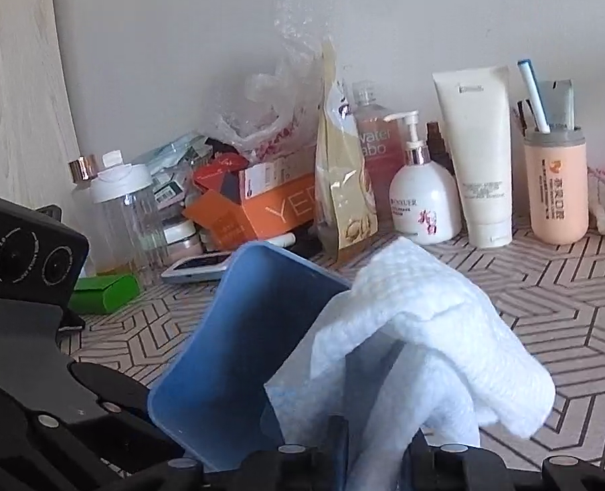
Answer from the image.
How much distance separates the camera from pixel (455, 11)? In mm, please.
540 mm
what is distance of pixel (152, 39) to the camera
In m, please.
0.898 m
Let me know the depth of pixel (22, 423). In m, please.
0.123 m
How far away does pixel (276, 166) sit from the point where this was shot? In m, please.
0.596 m
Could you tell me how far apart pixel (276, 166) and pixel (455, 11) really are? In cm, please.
28.9 cm
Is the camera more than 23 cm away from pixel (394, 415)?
No
